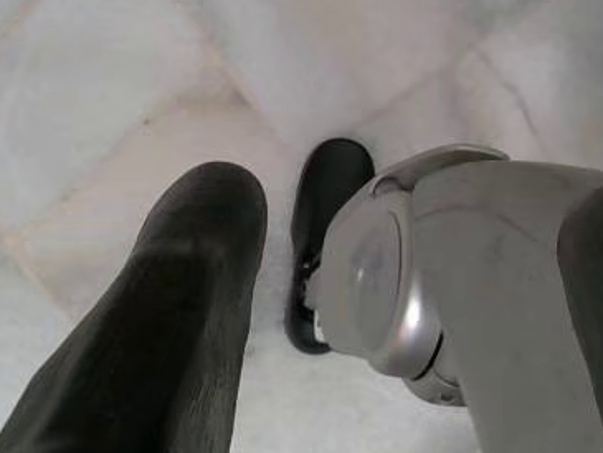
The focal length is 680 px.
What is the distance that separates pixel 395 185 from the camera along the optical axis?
0.956 ft

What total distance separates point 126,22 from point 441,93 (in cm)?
28.9

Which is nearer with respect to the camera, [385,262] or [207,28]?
[385,262]

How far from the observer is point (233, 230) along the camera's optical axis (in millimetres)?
88

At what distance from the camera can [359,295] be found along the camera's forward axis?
29.9 cm

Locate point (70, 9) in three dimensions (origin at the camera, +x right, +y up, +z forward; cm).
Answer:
(-20.3, 19.2, 59.6)

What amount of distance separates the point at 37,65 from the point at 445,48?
0.36 meters

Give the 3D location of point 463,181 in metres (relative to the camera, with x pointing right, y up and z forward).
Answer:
(0.056, 0.016, 0.230)

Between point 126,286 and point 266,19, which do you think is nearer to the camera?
point 126,286

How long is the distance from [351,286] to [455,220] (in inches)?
3.88

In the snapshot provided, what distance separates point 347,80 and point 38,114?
274mm

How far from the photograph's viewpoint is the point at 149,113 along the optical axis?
603 millimetres

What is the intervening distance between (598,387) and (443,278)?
0.13m

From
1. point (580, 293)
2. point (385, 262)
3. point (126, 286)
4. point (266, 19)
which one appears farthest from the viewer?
point (266, 19)

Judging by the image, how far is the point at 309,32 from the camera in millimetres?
594

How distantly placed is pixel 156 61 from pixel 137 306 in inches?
22.20

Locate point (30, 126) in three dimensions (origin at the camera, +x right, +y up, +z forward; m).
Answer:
(-0.238, 0.089, 0.607)

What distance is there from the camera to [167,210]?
0.09 metres

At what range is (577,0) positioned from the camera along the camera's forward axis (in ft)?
1.93

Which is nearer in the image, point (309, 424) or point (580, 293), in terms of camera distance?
point (580, 293)

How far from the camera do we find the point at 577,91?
595 millimetres

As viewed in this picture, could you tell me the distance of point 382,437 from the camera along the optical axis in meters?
0.64

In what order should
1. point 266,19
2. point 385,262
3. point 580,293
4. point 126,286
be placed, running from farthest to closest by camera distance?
point 266,19 → point 385,262 → point 580,293 → point 126,286
